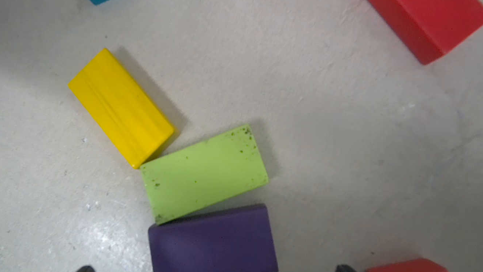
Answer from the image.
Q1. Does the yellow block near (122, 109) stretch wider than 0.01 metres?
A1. yes

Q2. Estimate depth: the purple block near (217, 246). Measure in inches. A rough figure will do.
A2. 5 inches.

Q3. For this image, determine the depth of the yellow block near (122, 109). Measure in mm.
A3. Estimated at 133 millimetres.

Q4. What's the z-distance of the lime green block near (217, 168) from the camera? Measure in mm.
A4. Looks like 125 millimetres.

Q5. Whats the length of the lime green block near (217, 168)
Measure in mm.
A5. My estimate is 60 millimetres.

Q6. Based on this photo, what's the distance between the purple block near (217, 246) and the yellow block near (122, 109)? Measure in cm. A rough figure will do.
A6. Somewhere around 8 centimetres.

